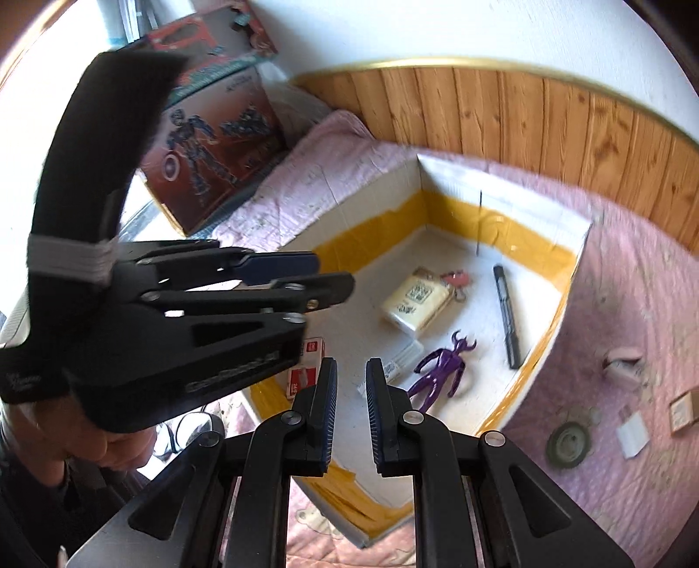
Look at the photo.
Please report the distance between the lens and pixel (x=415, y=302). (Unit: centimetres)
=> Somewhere near 28.0 centimetres.
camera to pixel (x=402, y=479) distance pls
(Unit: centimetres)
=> It's 19.8 centimetres away.
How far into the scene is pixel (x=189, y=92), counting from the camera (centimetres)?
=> Roughly 44.6 centimetres from the viewpoint.
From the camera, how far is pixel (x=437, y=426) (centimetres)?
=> I'd estimate 7.4 centimetres.
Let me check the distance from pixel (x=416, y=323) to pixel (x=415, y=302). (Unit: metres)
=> Around 0.027 metres, point to point.
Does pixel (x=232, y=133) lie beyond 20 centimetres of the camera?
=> yes
